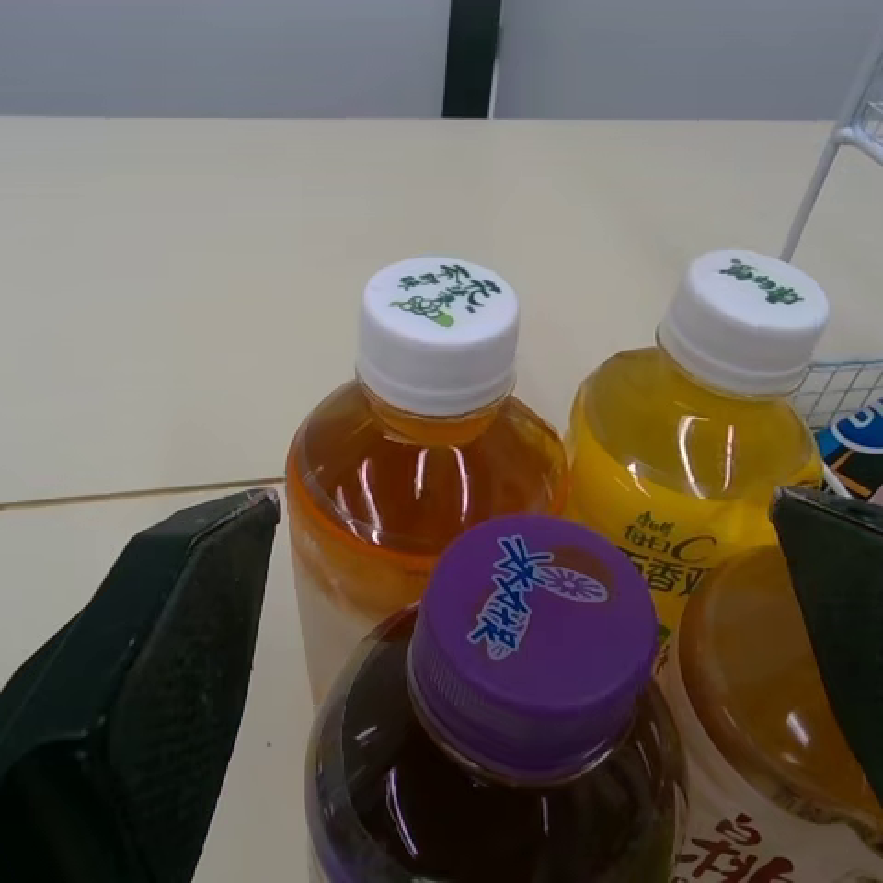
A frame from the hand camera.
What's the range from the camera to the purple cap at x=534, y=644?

About 81 millimetres.

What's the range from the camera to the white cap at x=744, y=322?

About 135 millimetres.

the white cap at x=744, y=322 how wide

29 millimetres or so.

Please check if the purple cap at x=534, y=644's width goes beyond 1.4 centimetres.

yes

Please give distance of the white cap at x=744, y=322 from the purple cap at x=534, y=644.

It comes to 83 millimetres.

